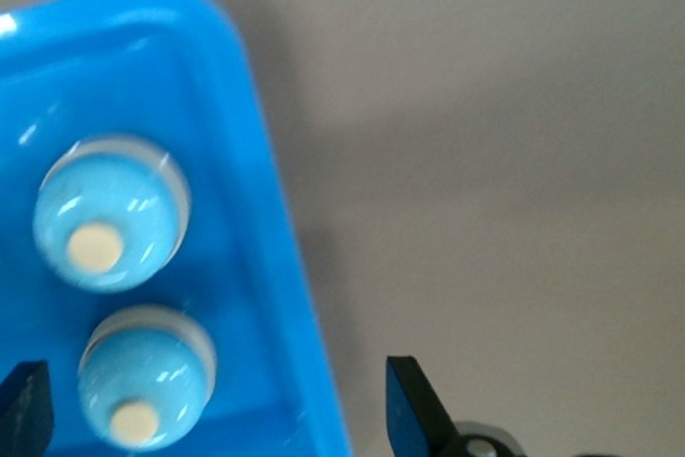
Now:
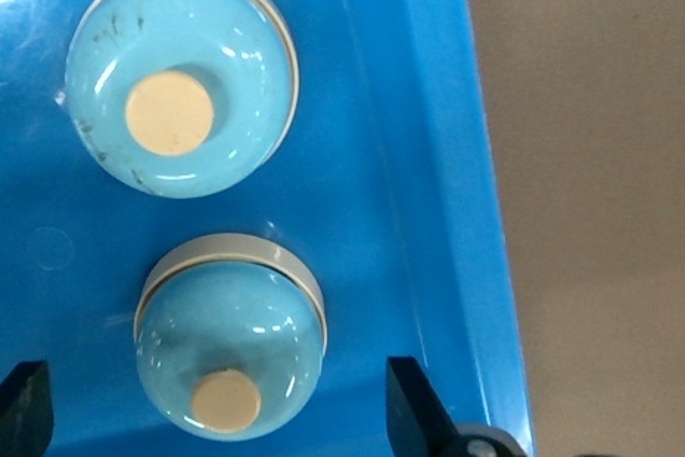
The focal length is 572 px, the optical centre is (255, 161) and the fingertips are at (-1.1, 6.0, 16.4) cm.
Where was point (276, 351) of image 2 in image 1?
[171, 388]
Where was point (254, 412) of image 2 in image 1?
[153, 430]
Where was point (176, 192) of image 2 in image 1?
[103, 290]
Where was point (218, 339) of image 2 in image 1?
[133, 380]
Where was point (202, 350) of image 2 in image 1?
[122, 387]
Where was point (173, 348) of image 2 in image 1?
[103, 385]
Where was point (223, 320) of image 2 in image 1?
[137, 367]
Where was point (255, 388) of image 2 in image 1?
[156, 413]
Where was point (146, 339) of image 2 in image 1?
[86, 378]
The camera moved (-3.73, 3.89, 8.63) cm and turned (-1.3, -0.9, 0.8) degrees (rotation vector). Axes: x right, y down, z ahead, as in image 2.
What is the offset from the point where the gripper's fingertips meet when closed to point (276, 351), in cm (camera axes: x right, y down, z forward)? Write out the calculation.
Same point in image 1: (171, 388)
Lens distortion: small
Corrected for the turn = (171, 388) rotated by (1.3, 0.9, -0.8) degrees = (184, 374)
Parallax in x = 184 - 276 = -92 px
Pixels from centre = 184 - 255 = -71 px
Depth = (focal length * move right - pixels from centre * move ahead) / parallax = (572 * (-3.73) - (-71) * 8.63) / (-92) = (-2133.56 - (-612.73)) / (-92) = -1520.83 / (-92) = 16.5 cm
Right of the camera = (x - centre x) * depth / focal length = (276 - 255) * 16.5 / 572 = 0.6 cm
Down from the camera = (y - centre y) * depth / focal length = (351 - 161) * 16.5 / 572 = 5.5 cm
Offset = (right, down, depth) - fingertips = (0.6, 5.5, 16.5) - (-1.1, 6.0, 16.4) = (1.7, -0.5, 0.1) cm
Would closing now pinch that exact spot? yes
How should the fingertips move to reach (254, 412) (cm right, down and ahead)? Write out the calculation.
Same point in image 1: (153, 430)
Lens distortion: small
Corrected for the turn = (153, 430) rotated by (1.3, 0.9, -0.8) degrees = (167, 415)
Parallax in x = 167 - 254 = -87 px
Pixels from centre = 167 - 255 = -88 px
Depth = (focal length * move right - pixels from centre * move ahead) / parallax = (572 * (-3.73) - (-88) * 8.63) / (-87) = (-2133.56 - (-759.44)) / (-87) = -1374.12 / (-87) = 15.8 cm
Right of the camera = (x - centre x) * depth / focal length = (254 - 255) * 15.8 / 572 = 0.0 cm
Down from the camera = (y - centre y) * depth / focal length = (412 - 161) * 15.8 / 572 = 6.9 cm
Offset = (right, down, depth) - fingertips = (0.0, 6.9, 15.8) - (-1.1, 6.0, 16.4) = (1.1, 0.9, -0.6) cm
Would closing now pinch that exact spot? yes
